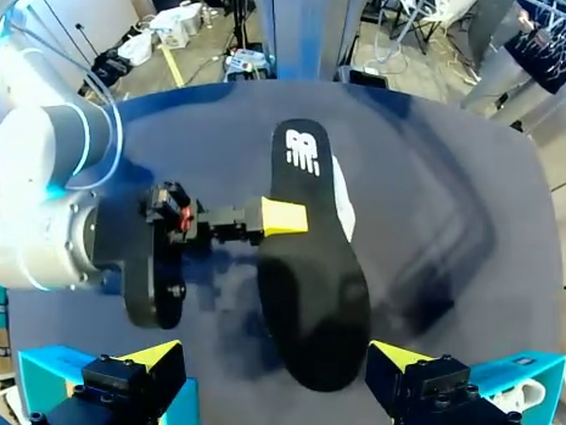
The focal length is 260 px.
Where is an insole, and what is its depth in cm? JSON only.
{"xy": [315, 280], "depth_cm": 20.0}
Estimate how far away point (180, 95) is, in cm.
52.0
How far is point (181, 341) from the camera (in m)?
0.417
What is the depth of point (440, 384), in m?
0.062
